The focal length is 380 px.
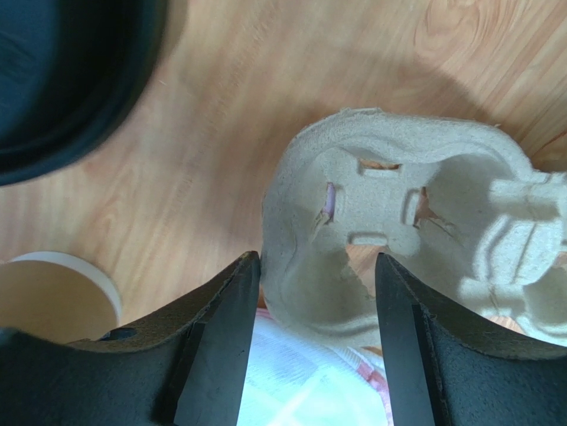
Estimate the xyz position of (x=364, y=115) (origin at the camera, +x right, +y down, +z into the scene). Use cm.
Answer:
(2.6, -3.1, 12.2)

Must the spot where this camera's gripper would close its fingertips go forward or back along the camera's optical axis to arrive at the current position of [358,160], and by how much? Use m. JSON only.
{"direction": "forward", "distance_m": 0.026}

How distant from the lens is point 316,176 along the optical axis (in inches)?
5.63

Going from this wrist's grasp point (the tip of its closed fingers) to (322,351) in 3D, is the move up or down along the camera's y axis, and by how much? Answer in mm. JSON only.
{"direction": "down", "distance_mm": 47}

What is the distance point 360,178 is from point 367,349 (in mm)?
101

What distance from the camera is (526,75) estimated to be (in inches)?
6.32

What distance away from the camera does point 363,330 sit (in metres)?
0.164

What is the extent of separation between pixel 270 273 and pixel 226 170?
0.058m

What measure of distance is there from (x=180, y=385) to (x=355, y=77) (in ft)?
0.454

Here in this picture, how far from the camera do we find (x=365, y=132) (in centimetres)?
12.4

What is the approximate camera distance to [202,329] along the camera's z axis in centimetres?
8.0

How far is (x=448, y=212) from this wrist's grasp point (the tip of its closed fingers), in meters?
0.066

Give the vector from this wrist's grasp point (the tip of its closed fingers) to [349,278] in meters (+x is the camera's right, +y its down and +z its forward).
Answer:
(0.019, 0.011, 0.034)

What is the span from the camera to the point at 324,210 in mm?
184

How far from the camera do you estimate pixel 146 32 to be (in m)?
0.073

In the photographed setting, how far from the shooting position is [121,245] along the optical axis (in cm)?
19.8

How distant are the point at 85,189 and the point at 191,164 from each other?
0.051 meters

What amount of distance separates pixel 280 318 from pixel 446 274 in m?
0.079

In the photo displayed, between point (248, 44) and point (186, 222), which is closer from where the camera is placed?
point (248, 44)

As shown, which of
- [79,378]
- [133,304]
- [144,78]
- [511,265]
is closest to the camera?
[79,378]

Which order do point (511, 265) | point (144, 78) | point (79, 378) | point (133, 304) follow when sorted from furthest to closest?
point (133, 304)
point (511, 265)
point (144, 78)
point (79, 378)

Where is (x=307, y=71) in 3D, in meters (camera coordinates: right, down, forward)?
(0.010, -0.059, 0.162)

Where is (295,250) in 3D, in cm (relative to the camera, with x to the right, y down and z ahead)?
(0.5, 1.4, 14.5)

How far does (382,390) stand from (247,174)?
0.413 ft

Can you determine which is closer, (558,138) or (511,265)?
(511,265)

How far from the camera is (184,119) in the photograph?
0.171 meters
